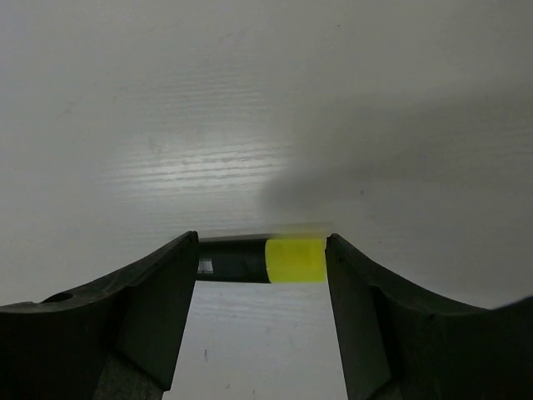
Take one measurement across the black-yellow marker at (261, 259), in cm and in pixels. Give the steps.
Real span ≈ 2.7 cm
Opposite edges: (261, 236), (261, 282)
Apparent span = 282 − 236 = 46 px
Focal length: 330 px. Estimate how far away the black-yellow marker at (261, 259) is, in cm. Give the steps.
Depth = focal length × real span / apparent span = 330 × 2.7 / 46 = 19.4 cm
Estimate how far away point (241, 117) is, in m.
0.188
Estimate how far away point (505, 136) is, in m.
0.160
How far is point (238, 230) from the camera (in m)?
0.206
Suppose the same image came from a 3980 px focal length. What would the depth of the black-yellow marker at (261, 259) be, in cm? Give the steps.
Depth = focal length × real span / apparent span = 3980 × 2.7 / 46 = 233.6 cm
